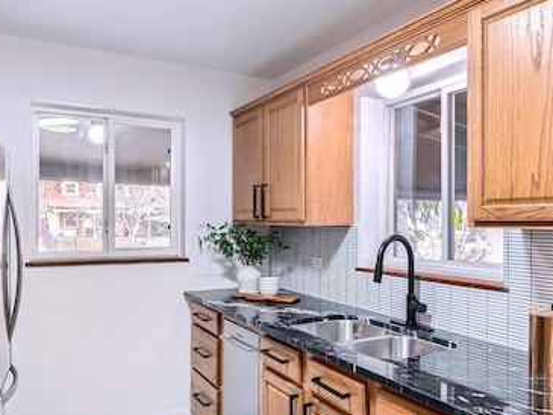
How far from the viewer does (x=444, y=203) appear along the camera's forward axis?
7.92 feet

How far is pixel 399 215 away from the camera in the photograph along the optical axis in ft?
9.08

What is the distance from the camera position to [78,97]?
3094mm

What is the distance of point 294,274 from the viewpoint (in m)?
3.38

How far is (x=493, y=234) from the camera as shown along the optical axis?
2.15 meters

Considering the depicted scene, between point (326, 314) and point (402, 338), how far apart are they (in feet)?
1.62

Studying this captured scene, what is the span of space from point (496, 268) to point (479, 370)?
0.68m

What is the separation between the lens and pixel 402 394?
146cm

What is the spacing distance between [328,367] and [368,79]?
128cm

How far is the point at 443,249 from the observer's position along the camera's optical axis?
7.92 ft

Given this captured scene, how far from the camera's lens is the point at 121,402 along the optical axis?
3147 millimetres

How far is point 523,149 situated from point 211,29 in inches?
74.4

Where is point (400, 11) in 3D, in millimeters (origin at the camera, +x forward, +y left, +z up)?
(2491, -636, 996)

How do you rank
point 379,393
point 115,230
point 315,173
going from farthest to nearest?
point 115,230 > point 315,173 > point 379,393

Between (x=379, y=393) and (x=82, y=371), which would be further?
(x=82, y=371)

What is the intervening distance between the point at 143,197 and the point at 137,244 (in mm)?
319

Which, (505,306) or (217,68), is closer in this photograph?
(505,306)

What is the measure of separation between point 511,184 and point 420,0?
125cm

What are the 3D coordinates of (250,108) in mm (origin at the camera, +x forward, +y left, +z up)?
(3262, 165, 654)

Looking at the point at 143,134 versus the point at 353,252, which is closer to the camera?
the point at 353,252

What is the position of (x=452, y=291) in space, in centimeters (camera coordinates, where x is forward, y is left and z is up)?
(212, -79, -38)

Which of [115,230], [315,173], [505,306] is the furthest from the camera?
[115,230]

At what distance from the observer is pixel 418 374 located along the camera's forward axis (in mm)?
1522
